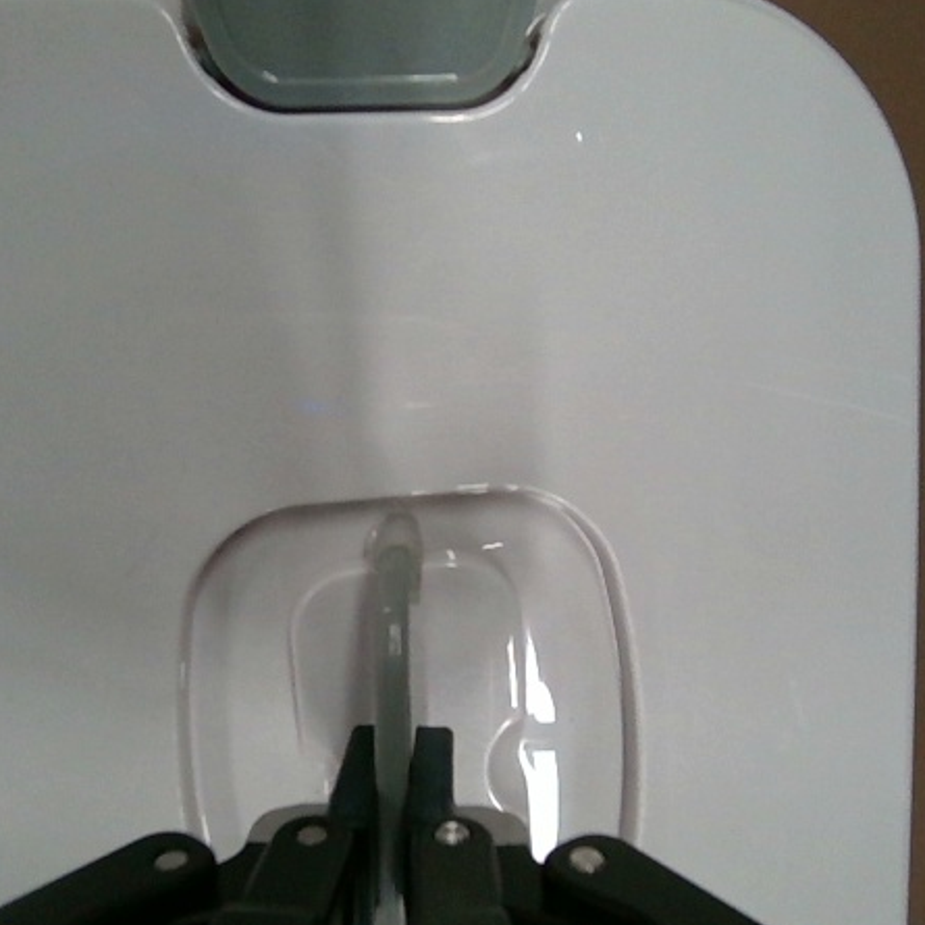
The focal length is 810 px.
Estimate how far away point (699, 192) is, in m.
0.157
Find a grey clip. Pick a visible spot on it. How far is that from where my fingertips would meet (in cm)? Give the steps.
Where the fingertips would meet: pixel (400, 804), depth ~ 16.4 cm
Grey clip: pixel (362, 42), depth ~ 18.0 cm
Ahead = object depth - fingertip depth = 18.0 - 16.4 = 1.6 cm
Right of the fingertips ~ -1.0 cm
Down from the fingertips ~ -16.5 cm
Total distance = sqrt(ahead**2 + right**2 + down**2) = sqrt(1.6**2 + (-1.0)**2 + (-16.5)**2) = 16.6 cm
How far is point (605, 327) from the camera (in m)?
0.162
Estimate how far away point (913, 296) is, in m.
0.208
